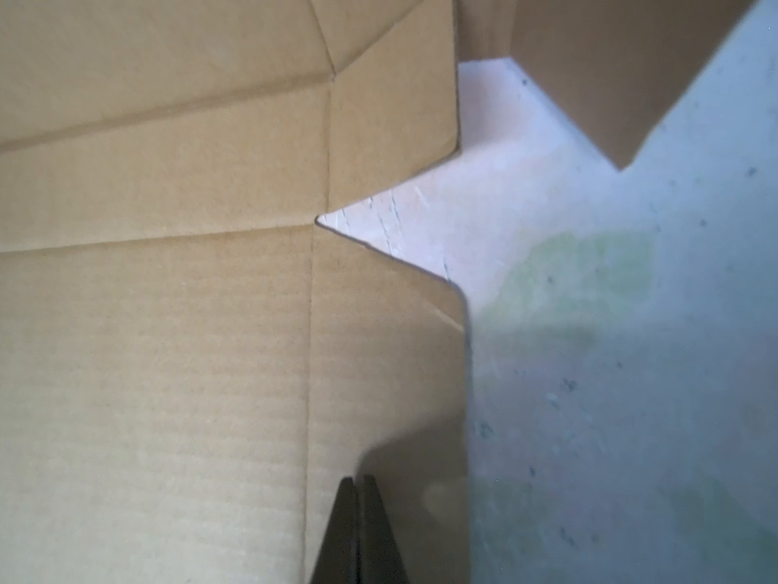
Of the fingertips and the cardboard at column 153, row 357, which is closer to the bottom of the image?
The fingertips.
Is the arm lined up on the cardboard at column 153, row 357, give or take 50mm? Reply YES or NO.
NO.
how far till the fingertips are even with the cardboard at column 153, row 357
40mm.
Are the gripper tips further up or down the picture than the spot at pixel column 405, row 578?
Up.
